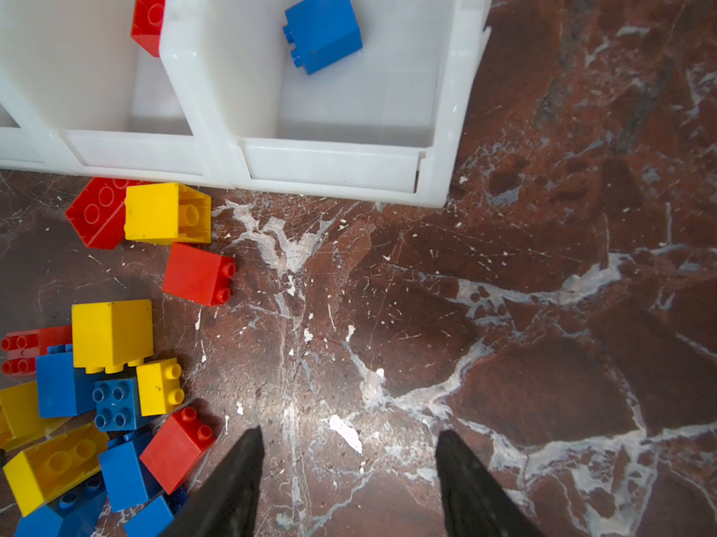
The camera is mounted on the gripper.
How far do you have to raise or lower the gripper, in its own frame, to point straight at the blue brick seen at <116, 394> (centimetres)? 7.1 down
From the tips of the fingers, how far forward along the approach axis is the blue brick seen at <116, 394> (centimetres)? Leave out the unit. 8.1
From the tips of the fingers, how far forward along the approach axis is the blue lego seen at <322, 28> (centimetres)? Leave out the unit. 15.8
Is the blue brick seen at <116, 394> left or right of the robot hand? left
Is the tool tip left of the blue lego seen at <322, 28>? No
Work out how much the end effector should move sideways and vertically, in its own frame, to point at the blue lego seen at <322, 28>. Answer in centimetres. 1.7 left and 12.8 up
